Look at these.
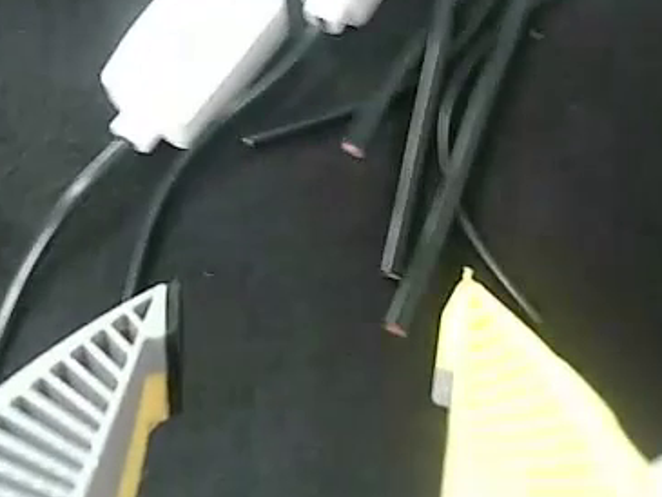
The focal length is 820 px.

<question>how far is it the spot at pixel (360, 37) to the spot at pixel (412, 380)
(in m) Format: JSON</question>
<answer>{"result_m": 0.088}</answer>
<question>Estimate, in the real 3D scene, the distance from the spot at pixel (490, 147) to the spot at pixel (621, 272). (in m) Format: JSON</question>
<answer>{"result_m": 0.042}</answer>
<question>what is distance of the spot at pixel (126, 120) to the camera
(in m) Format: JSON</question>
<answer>{"result_m": 0.199}</answer>
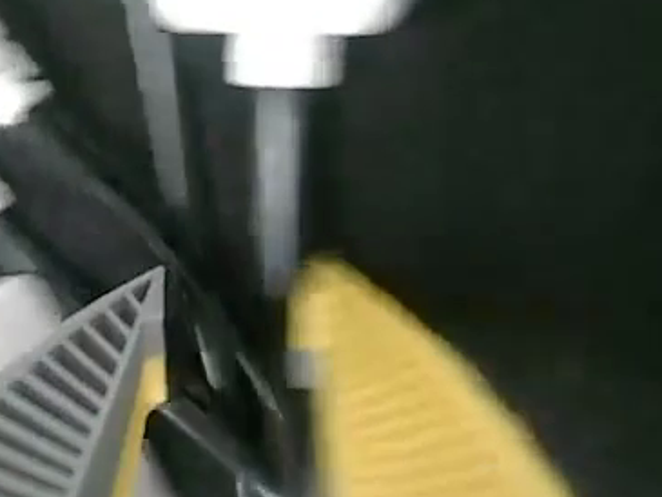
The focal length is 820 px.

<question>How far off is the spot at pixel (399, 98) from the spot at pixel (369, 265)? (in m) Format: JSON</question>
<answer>{"result_m": 0.023}</answer>
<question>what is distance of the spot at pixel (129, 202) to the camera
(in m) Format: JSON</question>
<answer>{"result_m": 0.116}</answer>
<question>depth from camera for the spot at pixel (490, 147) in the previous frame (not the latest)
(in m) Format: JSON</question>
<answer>{"result_m": 0.215}</answer>
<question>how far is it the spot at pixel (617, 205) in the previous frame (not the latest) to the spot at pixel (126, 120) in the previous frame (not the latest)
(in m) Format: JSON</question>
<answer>{"result_m": 0.122}</answer>
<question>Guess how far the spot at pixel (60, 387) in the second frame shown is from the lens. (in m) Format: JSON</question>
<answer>{"result_m": 0.099}</answer>
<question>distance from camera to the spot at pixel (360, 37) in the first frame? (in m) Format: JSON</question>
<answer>{"result_m": 0.218}</answer>
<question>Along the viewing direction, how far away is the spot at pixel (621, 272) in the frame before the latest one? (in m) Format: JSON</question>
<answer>{"result_m": 0.211}</answer>
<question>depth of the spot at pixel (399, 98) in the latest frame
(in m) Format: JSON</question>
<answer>{"result_m": 0.109}</answer>
